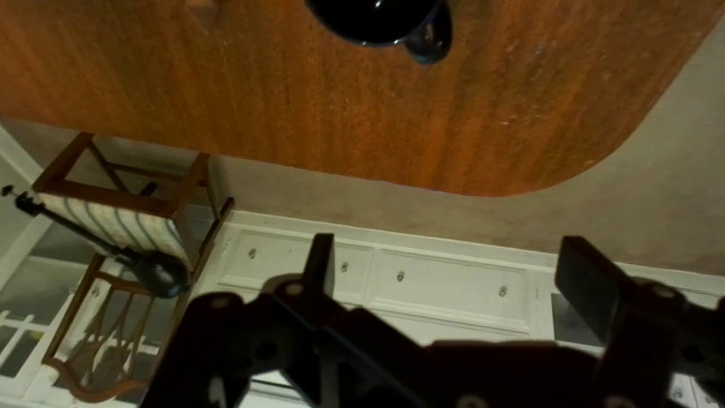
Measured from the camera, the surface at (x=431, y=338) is 161cm away.
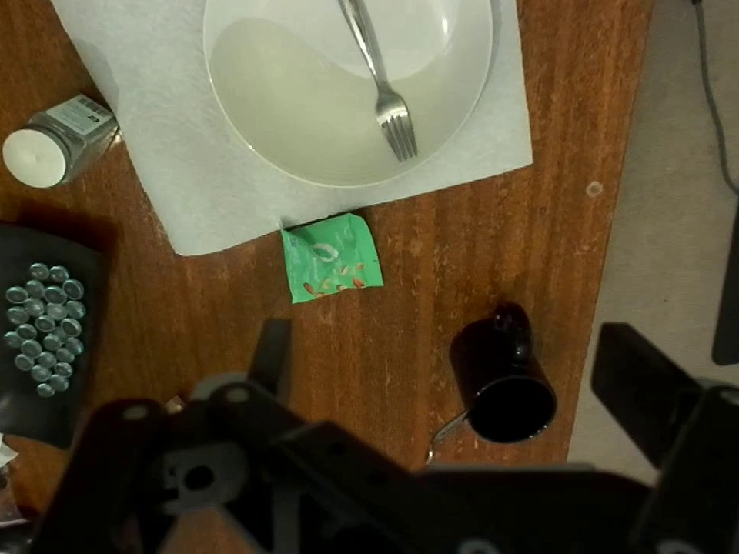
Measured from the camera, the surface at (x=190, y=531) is 72cm away.
